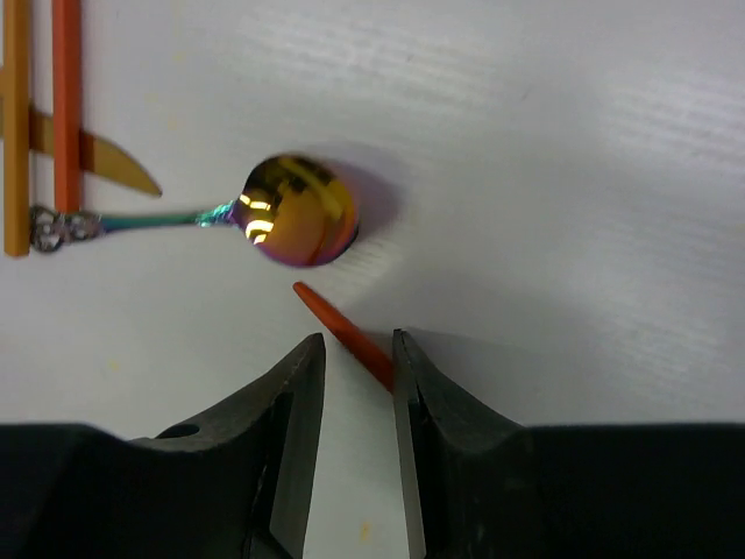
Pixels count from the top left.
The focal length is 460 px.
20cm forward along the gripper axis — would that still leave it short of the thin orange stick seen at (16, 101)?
no
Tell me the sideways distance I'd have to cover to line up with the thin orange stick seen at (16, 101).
0.125m to the left
